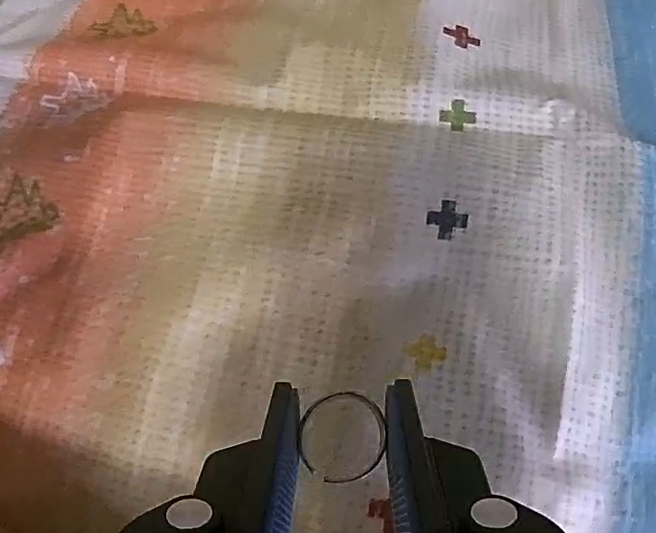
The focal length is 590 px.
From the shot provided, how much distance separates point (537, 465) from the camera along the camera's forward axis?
18.6 centimetres

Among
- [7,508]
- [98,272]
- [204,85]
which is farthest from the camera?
[204,85]

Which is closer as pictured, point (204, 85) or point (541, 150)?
point (541, 150)

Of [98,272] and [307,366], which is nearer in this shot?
[307,366]

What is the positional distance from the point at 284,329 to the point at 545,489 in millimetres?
110

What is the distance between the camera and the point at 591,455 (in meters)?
0.187

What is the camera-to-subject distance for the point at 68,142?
261mm

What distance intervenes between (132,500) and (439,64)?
0.232m

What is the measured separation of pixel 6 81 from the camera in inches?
11.10

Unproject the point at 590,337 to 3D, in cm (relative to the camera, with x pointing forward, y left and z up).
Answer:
(20.5, -9.9, -2.7)

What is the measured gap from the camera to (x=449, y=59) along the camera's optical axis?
0.885 feet

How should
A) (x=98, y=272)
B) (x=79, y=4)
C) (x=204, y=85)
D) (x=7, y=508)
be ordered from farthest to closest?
(x=79, y=4)
(x=204, y=85)
(x=98, y=272)
(x=7, y=508)

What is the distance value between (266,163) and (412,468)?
18.0cm

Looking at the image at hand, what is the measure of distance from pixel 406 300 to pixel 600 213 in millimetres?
91

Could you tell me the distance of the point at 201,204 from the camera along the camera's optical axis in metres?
0.245

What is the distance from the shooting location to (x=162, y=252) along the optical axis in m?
0.235

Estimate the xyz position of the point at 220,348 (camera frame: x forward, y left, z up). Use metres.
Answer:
(0.215, 0.040, -0.030)

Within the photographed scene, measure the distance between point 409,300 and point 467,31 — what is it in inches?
6.02

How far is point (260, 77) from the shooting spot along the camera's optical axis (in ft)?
0.892

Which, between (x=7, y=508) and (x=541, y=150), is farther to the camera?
(x=541, y=150)

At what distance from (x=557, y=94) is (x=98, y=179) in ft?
0.715

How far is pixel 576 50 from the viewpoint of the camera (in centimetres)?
27.4

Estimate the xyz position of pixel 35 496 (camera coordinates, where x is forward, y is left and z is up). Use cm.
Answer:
(19.2, 11.2, -8.7)
